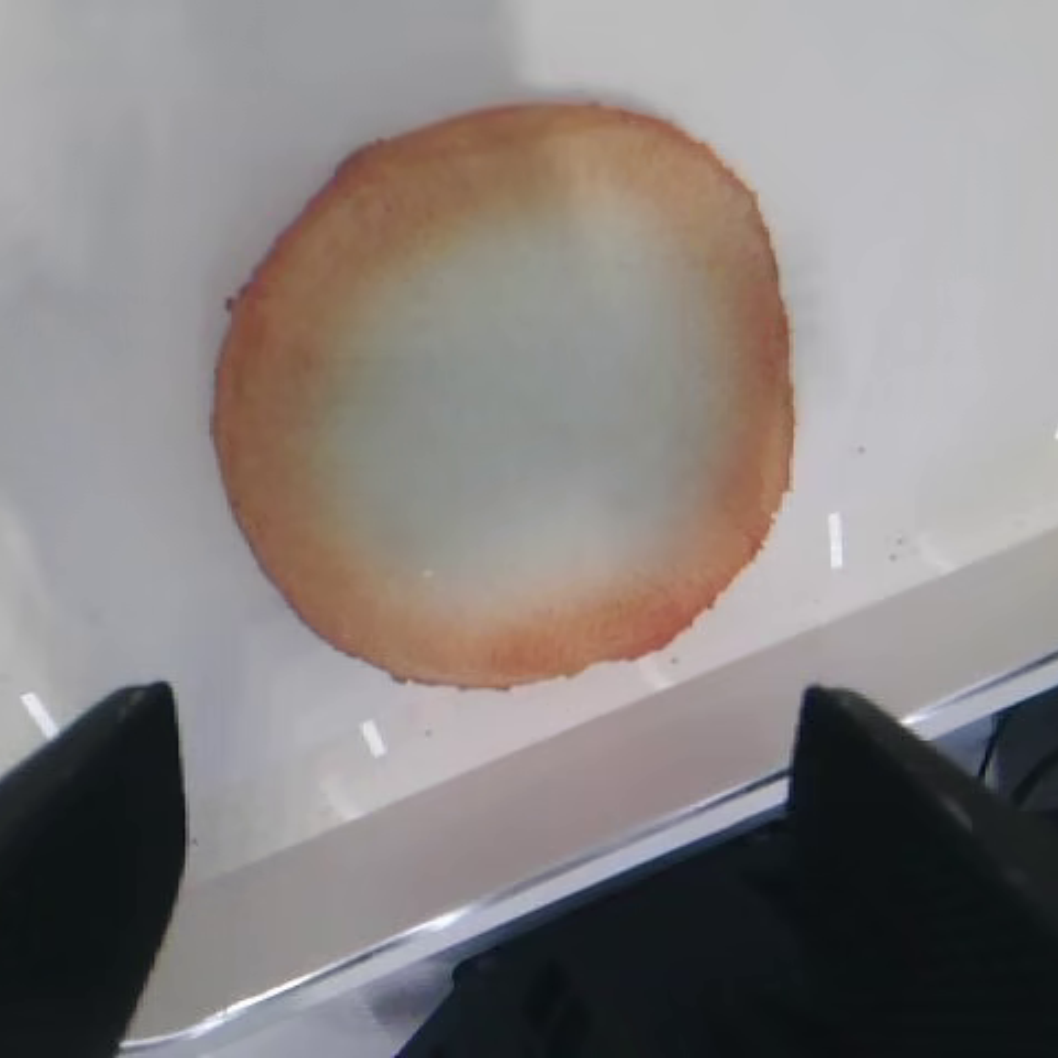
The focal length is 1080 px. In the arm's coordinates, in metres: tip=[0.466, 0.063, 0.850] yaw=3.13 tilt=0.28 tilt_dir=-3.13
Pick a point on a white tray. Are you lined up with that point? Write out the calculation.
White tray: at (29, 197)
Spot straight below the gripper: (385, 533)
Error right in the picture ~ -0.046 m
Error up in the picture ~ 0.052 m
Picture right, in the arm's axes = (cos(yaw), sin(yaw)) = (cos(3.13), sin(3.13)) = (-1.000, 0.012)
Picture up, in the arm's axes = (-sin(yaw), cos(yaw)) = (-0.012, -1.000)
Move = error right * picture right + error up * picture up = -0.046 * (-1.000, 0.012) + 0.052 * (-0.012, -1.000) = (0.045, -0.053) m
Target = tip + move = (0.466, 0.063) + (0.045, -0.053) = (0.511, 0.010) m
Length of the move = sqrt(0.045**2 + (-0.053)**2) = 0.070 m
Lined up (within 0.02 m)? 0.070 >= 0.02, so no
